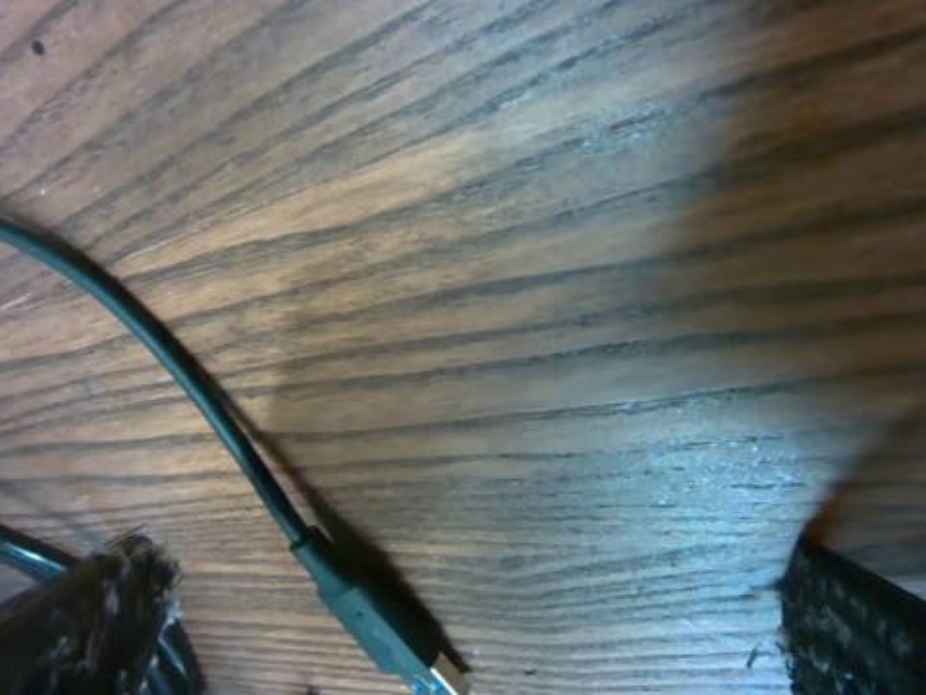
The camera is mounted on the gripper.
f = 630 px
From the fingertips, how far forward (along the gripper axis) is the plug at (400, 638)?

About 0.016 m.

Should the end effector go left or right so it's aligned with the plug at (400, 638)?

Left.

